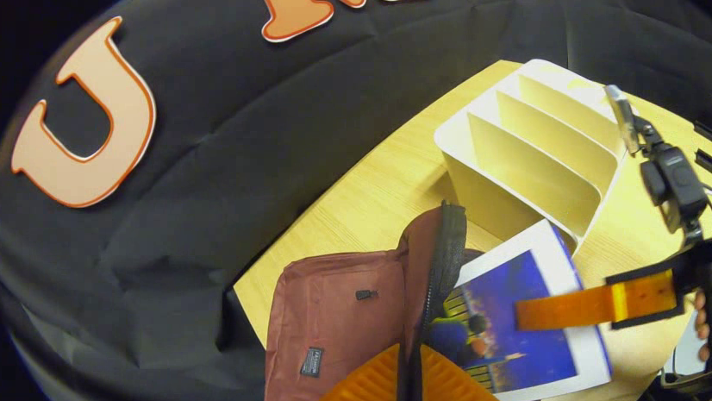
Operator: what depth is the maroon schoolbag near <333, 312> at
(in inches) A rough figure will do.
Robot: 15 inches
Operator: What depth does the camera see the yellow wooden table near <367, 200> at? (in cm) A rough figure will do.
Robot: 61 centimeters
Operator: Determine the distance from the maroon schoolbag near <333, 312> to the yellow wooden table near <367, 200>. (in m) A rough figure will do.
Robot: 0.31 meters
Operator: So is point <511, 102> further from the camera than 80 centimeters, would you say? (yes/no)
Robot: no
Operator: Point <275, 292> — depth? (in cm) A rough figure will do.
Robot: 42 centimeters
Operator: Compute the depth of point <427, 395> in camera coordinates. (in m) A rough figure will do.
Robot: 0.08 meters
